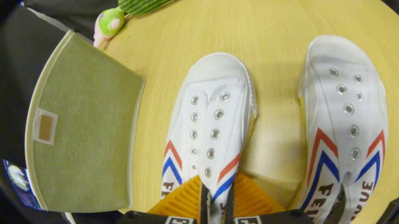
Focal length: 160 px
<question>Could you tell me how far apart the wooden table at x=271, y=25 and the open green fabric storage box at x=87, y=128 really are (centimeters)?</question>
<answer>About 31.7 centimeters apart.</answer>
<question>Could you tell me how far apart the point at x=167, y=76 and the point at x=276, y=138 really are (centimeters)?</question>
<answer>About 19.4 centimeters apart.</answer>
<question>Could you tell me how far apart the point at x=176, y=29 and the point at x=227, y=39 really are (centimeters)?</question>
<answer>About 14.8 centimeters apart.</answer>
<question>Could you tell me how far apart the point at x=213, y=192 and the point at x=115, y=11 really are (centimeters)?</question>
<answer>About 69.6 centimeters apart.</answer>
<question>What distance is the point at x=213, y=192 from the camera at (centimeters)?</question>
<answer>I'd say 10.9 centimeters.</answer>
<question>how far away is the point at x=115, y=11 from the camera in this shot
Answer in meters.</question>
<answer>Roughly 0.423 meters.</answer>
